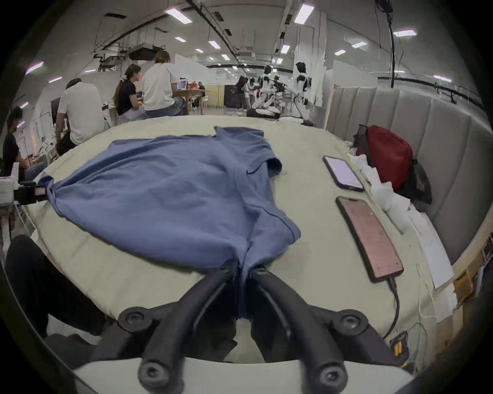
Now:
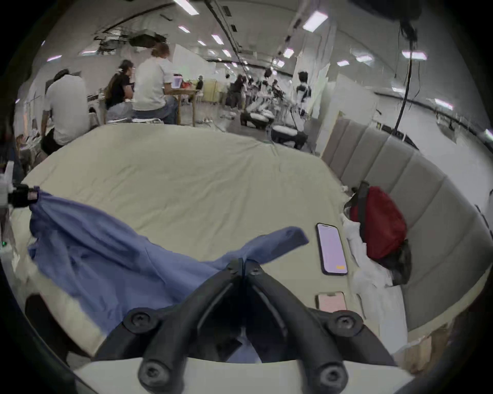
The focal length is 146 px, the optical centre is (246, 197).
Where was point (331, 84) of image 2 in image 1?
[329, 71]
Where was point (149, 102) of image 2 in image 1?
[160, 101]
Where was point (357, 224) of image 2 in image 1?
[363, 156]
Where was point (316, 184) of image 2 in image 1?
[320, 140]
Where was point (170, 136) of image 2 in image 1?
[183, 120]
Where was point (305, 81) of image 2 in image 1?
[304, 71]
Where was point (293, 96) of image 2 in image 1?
[294, 87]
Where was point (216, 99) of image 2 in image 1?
[221, 103]
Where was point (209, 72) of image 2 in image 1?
[211, 77]
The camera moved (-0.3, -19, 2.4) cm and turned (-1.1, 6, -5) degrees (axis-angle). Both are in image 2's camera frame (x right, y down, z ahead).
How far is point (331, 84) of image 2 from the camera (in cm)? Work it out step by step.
Same point in image 1: (329, 71)
Lens distortion: too large to triangulate
Depth ≈ 207.5 cm
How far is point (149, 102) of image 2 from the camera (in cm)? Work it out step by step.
Same point in image 1: (160, 101)
Lens distortion: too large to triangulate
Depth ≈ 98.9 cm
